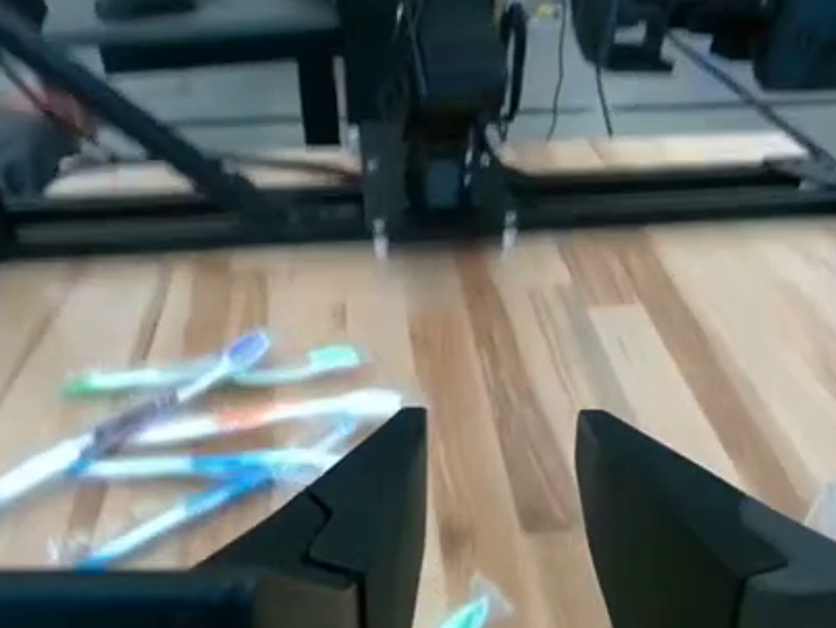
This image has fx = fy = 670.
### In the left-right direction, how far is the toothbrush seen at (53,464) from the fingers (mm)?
221 millimetres left

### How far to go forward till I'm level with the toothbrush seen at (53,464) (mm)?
216 millimetres

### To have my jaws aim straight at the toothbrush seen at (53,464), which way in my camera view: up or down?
Down

